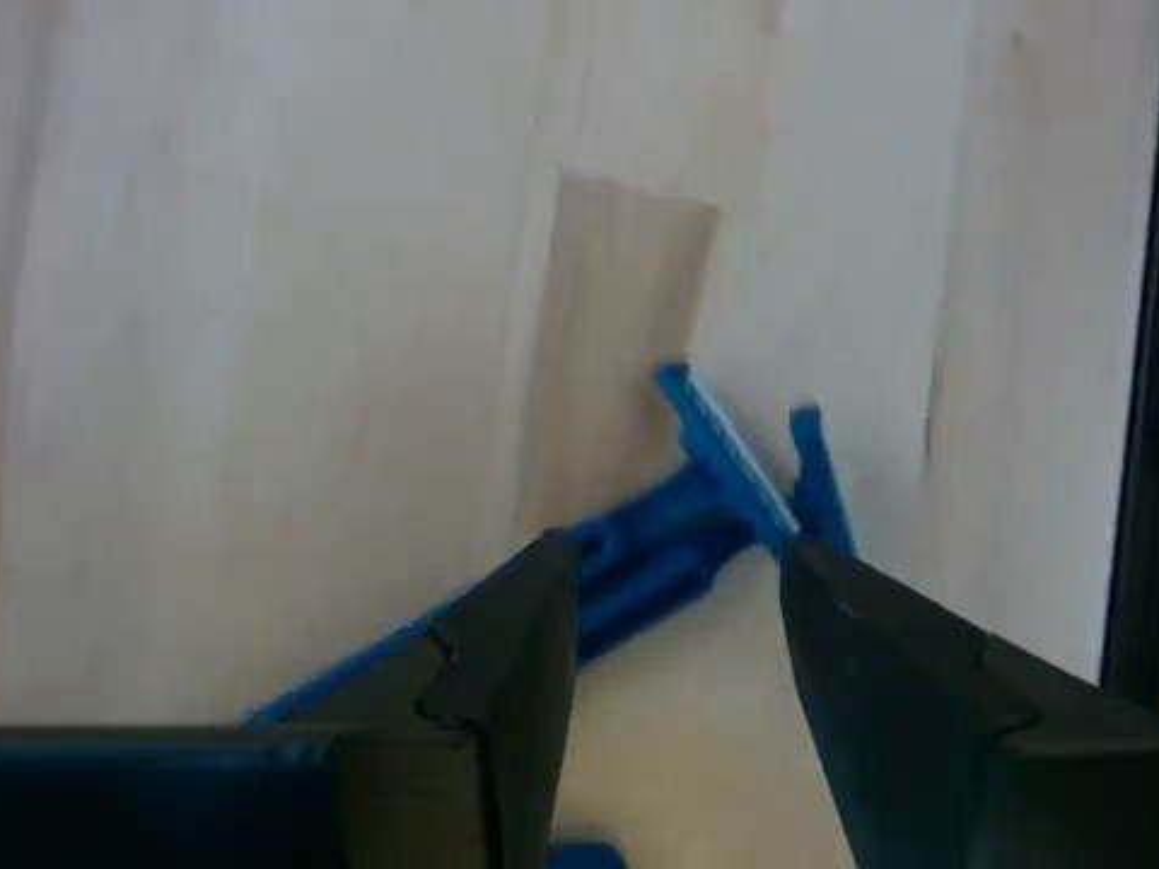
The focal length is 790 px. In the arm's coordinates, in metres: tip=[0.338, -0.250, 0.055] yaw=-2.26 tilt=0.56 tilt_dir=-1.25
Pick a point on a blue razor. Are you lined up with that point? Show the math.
Blue razor: pixel (679, 493)
Going straight down, the gripper lands at: (606, 568)
Error right in the image ~ 0.013 m
Error up in the image ~ 0.014 m
Image right, in the arm's axes = (cos(yaw), sin(yaw)) = (cos(-2.26), sin(-2.26)) = (-0.636, -0.772)
Image up, in the arm's axes = (-sin(yaw), cos(yaw)) = (0.772, -0.636)
Move = error right * image right + error up * image up = 0.013 * (-0.636, -0.772) + 0.014 * (0.772, -0.636) = (0.003, -0.019) m
Goal = tip + move = (0.338, -0.250) + (0.003, -0.019) = (0.341, -0.269) m
Length of the move = sqrt(0.003**2 + (-0.019)**2) = 0.019 m
Lined up (within 0.02 m)? 0.019 < 0.02, so yes
